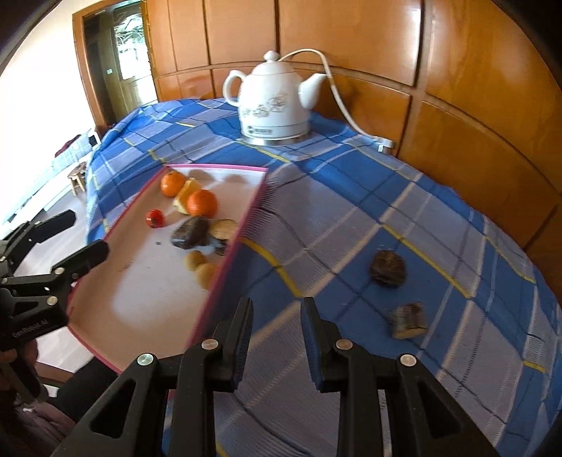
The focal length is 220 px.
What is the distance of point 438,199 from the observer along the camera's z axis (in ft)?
0.998

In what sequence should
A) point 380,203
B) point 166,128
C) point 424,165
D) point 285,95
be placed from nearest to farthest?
point 380,203 → point 285,95 → point 424,165 → point 166,128

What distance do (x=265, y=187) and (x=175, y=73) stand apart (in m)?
1.126

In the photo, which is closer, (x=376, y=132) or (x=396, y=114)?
(x=396, y=114)

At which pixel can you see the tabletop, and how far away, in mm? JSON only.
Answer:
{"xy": [351, 197], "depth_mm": 298}

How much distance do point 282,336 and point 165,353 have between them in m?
0.114

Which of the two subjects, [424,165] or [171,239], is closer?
[171,239]

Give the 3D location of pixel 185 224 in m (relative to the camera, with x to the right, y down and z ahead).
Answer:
(-0.103, -0.024, 0.231)

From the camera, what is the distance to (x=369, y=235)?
25.8 centimetres

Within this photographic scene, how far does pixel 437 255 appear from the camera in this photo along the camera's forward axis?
236mm

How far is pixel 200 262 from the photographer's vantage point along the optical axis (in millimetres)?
212

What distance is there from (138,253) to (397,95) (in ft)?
1.769

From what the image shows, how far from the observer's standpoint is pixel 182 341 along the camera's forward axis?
17.7 centimetres

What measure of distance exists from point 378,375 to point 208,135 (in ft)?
1.775

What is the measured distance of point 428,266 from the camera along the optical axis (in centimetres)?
22.7

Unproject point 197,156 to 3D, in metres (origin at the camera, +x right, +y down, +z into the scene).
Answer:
(-0.161, -0.182, 0.393)

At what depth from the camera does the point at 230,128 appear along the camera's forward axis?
47.4cm

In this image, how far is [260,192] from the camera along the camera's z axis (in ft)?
0.904
